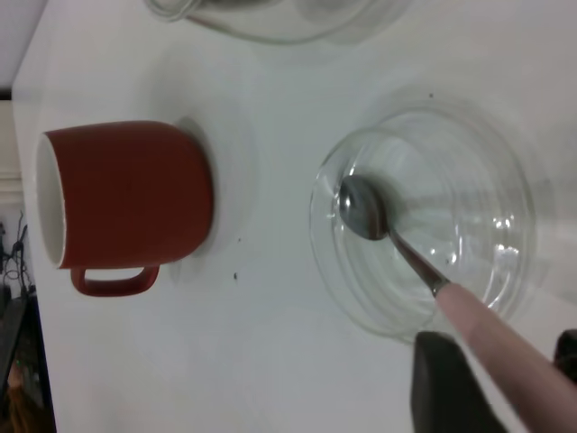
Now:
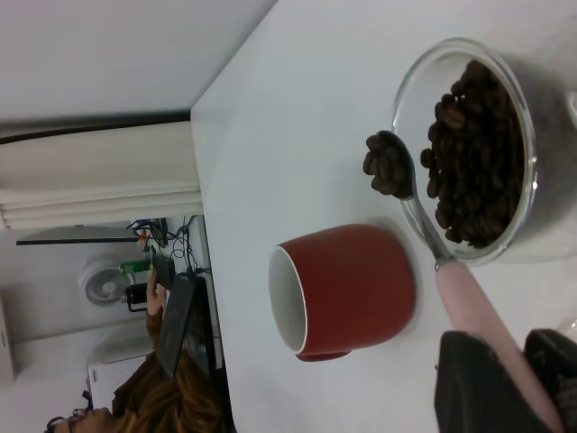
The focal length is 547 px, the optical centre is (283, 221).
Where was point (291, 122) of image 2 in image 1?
[99, 52]
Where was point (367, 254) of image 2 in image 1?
[153, 146]
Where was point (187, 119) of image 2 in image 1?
[9, 99]
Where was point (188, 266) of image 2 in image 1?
[22, 287]
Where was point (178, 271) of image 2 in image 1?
[13, 296]
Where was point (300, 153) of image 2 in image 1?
[108, 85]
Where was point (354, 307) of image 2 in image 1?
[133, 201]
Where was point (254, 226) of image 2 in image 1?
hidden
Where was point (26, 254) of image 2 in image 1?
out of view
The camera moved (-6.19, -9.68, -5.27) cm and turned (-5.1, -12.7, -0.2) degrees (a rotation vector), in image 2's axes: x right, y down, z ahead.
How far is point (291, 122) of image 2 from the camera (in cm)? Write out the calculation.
Same point in image 1: (99, 52)
Lens distortion: small
With the camera's turn undone = (99, 52) rotated by (5.1, 12.7, 0.2) degrees = (224, 6)
Shift in y = 6 - 122 = -116 px
Pixels from centre = 6 - 221 = -215 px
Depth = (focal length * move down - pixels from centre * move ahead) / shift = (547 * (-9.68) - (-215) * (-5.27)) / (-116) = (-5294.96 - 1133.05) / (-116) = -6428.01 / (-116) = 55.4 cm
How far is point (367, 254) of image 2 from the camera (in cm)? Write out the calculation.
Same point in image 1: (153, 146)
Lens distortion: small
With the camera's turn undone = (153, 146) rotated by (5.1, 12.7, 0.2) degrees = (276, 98)
Shift in y = 98 - 254 = -156 px
Pixels from centre = 98 - 221 = -123 px
Depth = (focal length * move down - pixels from centre * move ahead) / shift = (547 * (-9.68) - (-123) * (-5.27)) / (-156) = (-5294.96 - 648.21) / (-156) = -5943.17 / (-156) = 38.1 cm
